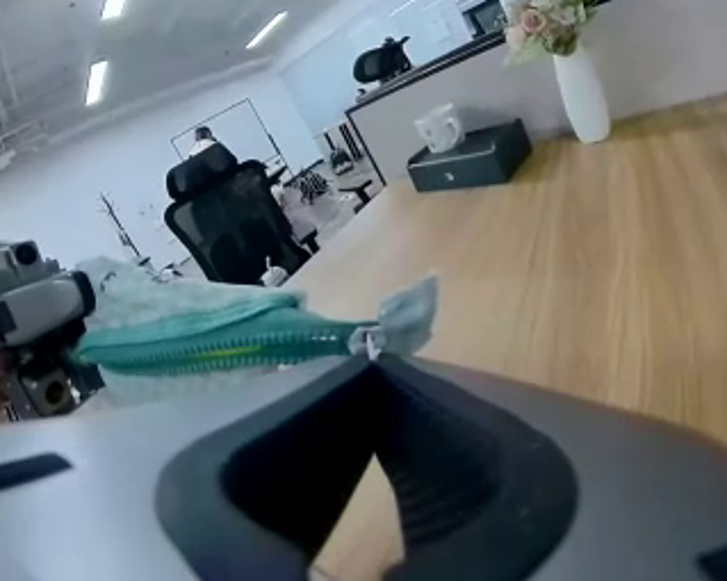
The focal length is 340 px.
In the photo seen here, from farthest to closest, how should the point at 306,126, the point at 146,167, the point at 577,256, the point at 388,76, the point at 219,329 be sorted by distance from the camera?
the point at 306,126 → the point at 146,167 → the point at 388,76 → the point at 577,256 → the point at 219,329

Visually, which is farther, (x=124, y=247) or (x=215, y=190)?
(x=124, y=247)

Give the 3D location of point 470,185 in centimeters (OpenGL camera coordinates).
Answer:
(21.8, 20.4, -65.2)

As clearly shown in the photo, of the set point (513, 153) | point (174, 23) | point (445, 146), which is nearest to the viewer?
point (513, 153)

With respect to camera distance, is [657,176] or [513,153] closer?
[657,176]

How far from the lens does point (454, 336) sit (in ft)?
1.257

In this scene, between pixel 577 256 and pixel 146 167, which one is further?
pixel 146 167

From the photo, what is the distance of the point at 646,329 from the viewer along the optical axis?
255 mm

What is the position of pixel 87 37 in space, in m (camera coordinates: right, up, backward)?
(-3.684, 2.940, -2.925)

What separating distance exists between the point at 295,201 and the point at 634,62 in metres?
4.387

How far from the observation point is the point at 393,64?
1.247 metres

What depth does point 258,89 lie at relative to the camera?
5.072 meters

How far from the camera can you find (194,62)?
477.5 centimetres

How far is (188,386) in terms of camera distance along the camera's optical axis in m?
0.166

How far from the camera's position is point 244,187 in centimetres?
148.3

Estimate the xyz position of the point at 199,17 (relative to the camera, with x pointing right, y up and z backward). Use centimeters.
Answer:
(-258.2, 390.7, -377.8)

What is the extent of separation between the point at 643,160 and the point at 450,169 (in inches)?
14.35

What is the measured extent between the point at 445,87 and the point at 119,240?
557.2cm

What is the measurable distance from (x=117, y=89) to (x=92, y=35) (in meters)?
1.355

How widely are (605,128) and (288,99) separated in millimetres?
5810

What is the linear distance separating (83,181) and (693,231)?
6191 mm

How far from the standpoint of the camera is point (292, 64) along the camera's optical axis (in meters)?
4.943

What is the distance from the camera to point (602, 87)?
1.677 feet
